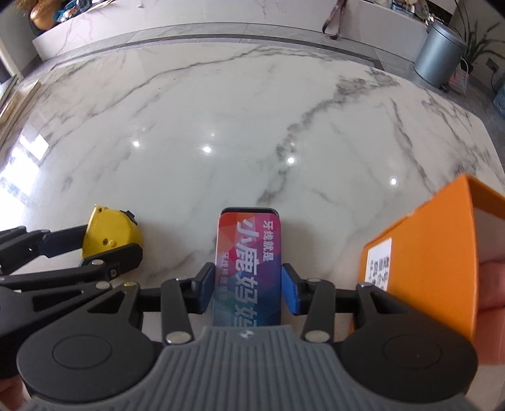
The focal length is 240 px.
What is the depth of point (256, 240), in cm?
13.8
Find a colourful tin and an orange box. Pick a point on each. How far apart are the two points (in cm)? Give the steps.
Colourful tin: pixel (248, 262), depth ~ 13.2 cm
Orange box: pixel (426, 253), depth ~ 8.6 cm
Gap across the image ~ 8.4 cm
Depth gap = 13.2 - 8.6 = 4.6 cm
Total distance = sqrt(gap across the image**2 + depth gap**2) = sqrt(8.4**2 + 4.6**2) = 9.6 cm
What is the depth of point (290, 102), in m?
0.240
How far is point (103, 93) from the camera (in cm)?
26.2
